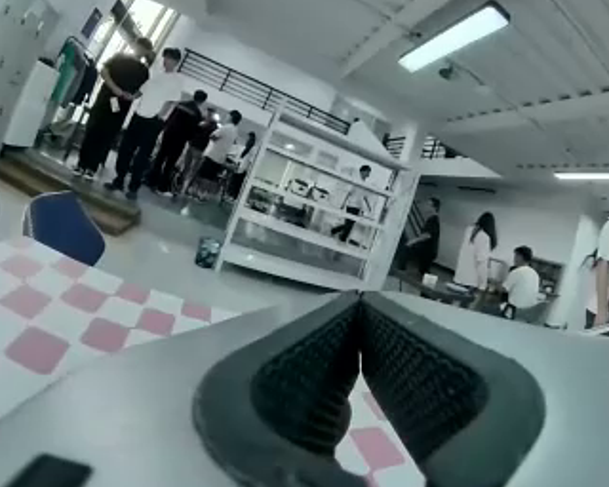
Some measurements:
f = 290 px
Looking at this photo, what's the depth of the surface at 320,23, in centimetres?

Somewhere near 258.5cm.

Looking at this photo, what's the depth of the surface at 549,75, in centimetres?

Somewhere near 180.0cm.

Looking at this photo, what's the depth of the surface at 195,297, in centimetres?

Somewhere near 251.2cm.

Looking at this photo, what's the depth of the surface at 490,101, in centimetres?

Somewhere near 278.8cm.

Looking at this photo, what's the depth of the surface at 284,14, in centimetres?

Somewhere near 263.2cm.

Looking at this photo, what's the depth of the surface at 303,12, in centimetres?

Somewhere near 246.7cm.

